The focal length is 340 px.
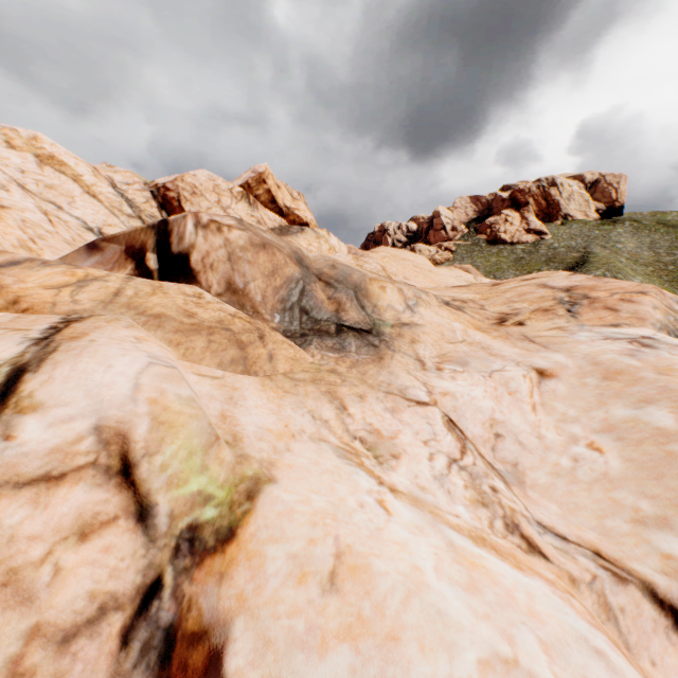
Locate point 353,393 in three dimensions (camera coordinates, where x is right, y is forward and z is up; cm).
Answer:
(34, 802, -129)

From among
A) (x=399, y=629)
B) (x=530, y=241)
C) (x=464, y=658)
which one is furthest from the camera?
(x=530, y=241)

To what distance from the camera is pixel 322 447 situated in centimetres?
607

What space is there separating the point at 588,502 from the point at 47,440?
338 inches

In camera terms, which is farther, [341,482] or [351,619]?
[341,482]

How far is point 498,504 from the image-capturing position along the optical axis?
5652 millimetres

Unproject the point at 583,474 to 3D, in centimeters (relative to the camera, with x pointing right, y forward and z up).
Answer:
(493, 684, -273)

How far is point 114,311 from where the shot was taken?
24.7 ft

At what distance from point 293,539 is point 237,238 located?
815 cm

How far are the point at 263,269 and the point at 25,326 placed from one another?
5702mm

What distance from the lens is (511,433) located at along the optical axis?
25.5 feet

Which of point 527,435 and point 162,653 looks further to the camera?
point 527,435

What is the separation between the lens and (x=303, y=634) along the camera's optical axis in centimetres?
341

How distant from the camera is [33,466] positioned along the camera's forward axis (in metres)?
3.68

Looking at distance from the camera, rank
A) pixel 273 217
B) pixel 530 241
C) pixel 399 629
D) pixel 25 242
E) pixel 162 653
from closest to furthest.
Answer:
1. pixel 399 629
2. pixel 162 653
3. pixel 25 242
4. pixel 273 217
5. pixel 530 241

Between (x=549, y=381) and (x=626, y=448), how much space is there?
2306 mm

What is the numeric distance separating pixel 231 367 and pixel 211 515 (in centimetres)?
405

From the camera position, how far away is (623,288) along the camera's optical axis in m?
13.2

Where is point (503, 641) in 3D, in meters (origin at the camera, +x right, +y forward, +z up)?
(1.55, 3.18, -2.84)

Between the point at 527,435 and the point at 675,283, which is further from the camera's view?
the point at 675,283

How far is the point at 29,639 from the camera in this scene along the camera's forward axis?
3127mm

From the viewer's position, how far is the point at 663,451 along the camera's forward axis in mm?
6648

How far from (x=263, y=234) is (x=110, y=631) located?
31.9ft
